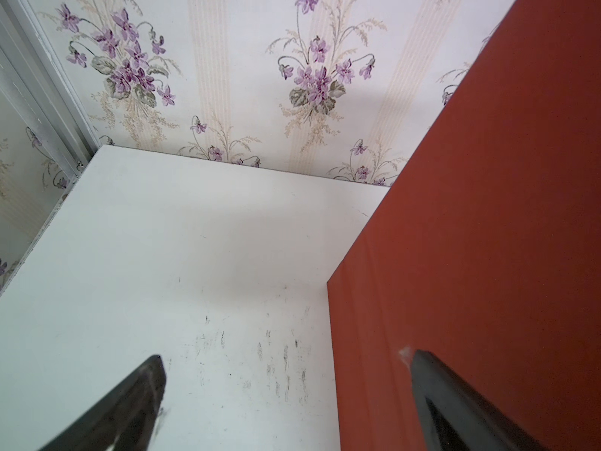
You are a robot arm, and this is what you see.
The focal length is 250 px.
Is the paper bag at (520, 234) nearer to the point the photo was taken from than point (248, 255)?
yes
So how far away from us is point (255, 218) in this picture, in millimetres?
Point (255, 218) sits about 330 millimetres away.
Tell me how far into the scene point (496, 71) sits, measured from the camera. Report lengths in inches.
Close to 4.0 inches.
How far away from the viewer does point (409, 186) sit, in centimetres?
Roughly 15.3 centimetres.
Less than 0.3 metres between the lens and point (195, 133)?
no
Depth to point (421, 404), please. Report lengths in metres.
Estimated at 0.093 metres.
